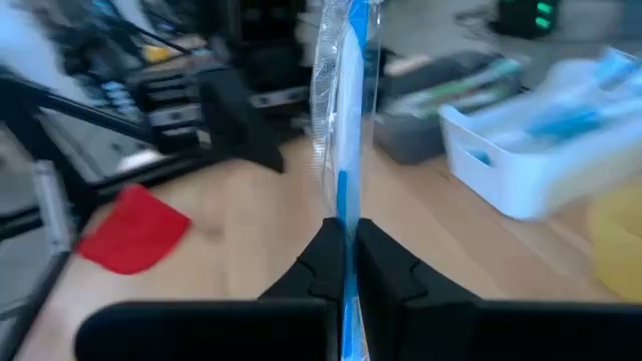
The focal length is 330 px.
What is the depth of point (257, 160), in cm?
20.3
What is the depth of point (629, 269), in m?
0.221
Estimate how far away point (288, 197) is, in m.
0.453
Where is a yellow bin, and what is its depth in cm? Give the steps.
Position in the image: (616, 210)
Opposite edges: (615, 191), (615, 291)
Size in pixels = 291 - 191 = 100 px
Physical size ~ 7.5 cm
Distance = focal length * physical size / size in pixels = 330 * 7.5 / 100 = 24.8 cm
